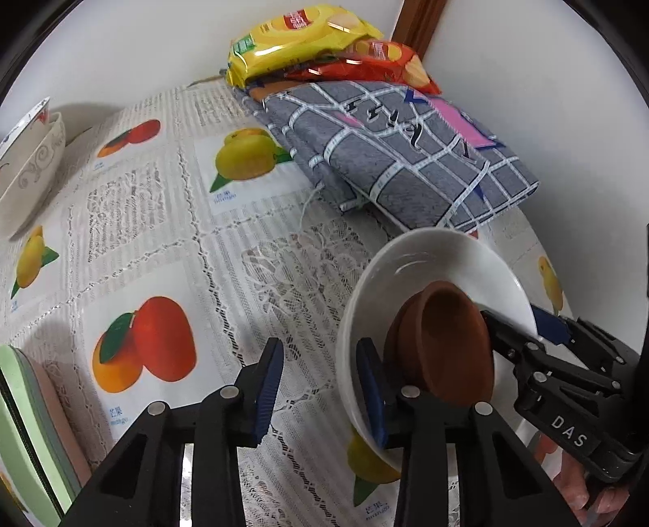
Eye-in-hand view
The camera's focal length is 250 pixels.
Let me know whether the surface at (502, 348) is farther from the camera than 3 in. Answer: Yes
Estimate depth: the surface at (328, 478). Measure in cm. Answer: ~11.1 cm
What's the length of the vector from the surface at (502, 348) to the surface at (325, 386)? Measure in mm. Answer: ~102 mm
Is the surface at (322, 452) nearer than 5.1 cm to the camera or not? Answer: No
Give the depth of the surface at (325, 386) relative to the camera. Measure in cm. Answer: ~13.3 cm
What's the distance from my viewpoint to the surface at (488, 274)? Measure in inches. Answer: ~4.8 in
